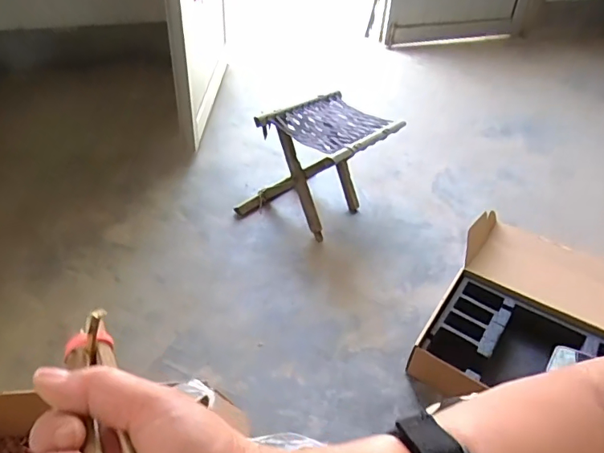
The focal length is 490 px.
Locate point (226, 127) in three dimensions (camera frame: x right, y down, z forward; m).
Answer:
(-0.268, -0.350, 1.716)

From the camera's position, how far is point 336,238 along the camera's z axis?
4.155 feet

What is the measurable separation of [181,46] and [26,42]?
0.86 m

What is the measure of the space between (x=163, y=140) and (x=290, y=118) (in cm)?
55.2

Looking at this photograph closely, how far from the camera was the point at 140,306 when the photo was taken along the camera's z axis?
1061 millimetres

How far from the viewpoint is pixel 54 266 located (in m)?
1.14

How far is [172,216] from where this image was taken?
52.25 inches

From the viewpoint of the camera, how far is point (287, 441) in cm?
65.3

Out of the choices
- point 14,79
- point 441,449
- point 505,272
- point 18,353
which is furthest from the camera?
point 14,79

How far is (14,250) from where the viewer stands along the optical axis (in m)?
1.16

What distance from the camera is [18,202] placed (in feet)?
4.55

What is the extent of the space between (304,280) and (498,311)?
0.42 metres

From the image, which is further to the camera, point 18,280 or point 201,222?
point 201,222

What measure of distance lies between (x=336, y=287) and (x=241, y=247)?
26.8cm

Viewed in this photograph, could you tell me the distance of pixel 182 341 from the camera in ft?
3.28

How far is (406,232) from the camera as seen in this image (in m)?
1.34

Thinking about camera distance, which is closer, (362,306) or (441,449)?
(441,449)

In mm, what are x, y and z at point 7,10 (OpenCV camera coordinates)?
(-1049, -769, 1734)

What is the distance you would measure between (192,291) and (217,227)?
0.26 m

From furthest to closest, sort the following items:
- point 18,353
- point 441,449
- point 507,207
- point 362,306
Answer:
1. point 507,207
2. point 362,306
3. point 18,353
4. point 441,449

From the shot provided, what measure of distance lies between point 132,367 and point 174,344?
10.6 centimetres

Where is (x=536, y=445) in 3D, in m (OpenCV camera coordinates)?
(0.114, 0.106, 0.236)

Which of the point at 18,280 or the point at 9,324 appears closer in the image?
the point at 9,324
